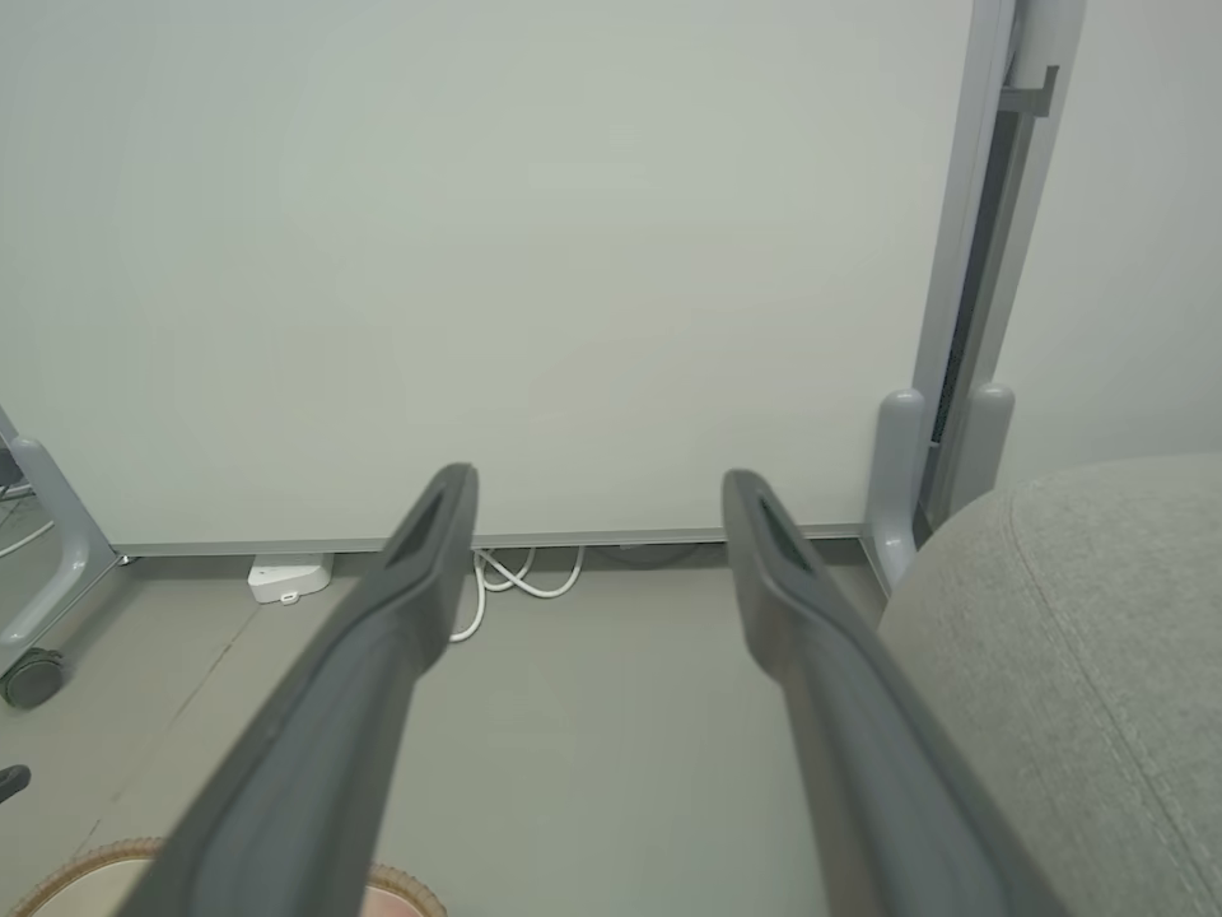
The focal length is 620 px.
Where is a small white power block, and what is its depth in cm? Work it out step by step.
Location: (290, 580)
Endpoints: (247, 580), (330, 578)
Size in pixels = sqrt((330 - 247)^2 + (580 - 578)^2) = 83 px
Actual size ≈ 10.1 cm
Depth = focal length * actual size / size in pixels = 620 * 10.1 / 83 = 75.4 cm
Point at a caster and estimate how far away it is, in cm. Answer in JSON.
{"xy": [32, 676], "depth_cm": 66.7}
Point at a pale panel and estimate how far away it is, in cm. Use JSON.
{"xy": [432, 256], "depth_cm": 54.2}
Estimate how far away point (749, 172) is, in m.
0.485
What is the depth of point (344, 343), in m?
0.595
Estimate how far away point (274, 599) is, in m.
0.780
